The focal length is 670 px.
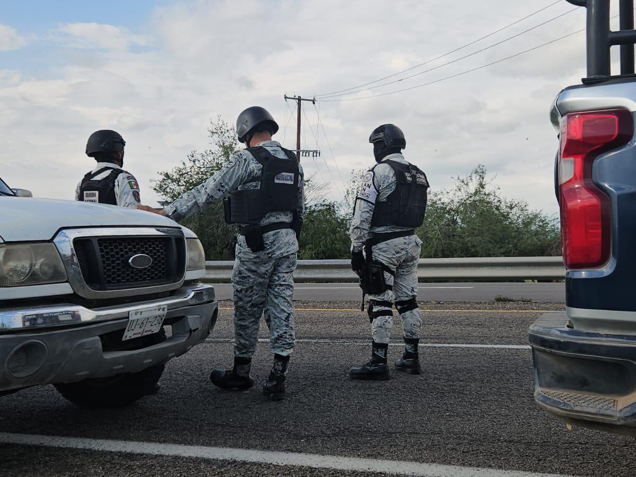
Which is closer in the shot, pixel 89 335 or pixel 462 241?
pixel 89 335

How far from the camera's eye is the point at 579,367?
2.06m

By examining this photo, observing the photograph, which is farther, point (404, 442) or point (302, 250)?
point (302, 250)

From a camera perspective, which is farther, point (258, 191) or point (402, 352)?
point (402, 352)

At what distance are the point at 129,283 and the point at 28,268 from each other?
0.52 meters

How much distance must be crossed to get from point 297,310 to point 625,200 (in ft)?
24.5

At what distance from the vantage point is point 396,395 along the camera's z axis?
14.7ft

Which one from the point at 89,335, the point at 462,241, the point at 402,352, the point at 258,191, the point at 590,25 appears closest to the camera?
the point at 590,25

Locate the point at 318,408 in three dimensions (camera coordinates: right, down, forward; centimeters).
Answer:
(1, 106, 418)

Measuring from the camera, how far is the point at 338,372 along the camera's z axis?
5228 mm

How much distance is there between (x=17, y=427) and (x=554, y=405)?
3.10 m

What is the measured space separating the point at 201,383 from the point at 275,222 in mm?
1323

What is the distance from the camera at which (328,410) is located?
13.6 ft

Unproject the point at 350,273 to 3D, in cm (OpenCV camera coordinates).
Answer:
(67, 72, 1389)

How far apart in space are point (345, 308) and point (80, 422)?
581cm

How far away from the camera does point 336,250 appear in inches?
788

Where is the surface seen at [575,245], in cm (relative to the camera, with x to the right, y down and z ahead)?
(81, 2, 208)

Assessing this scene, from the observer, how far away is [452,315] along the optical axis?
331 inches

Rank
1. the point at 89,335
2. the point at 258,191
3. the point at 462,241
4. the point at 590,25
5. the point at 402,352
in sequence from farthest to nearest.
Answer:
the point at 462,241 > the point at 402,352 > the point at 258,191 > the point at 89,335 > the point at 590,25

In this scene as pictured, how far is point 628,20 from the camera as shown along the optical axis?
2.83m

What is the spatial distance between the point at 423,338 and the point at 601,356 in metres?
4.79

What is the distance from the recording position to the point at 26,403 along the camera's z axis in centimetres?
444

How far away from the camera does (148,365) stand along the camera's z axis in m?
3.46
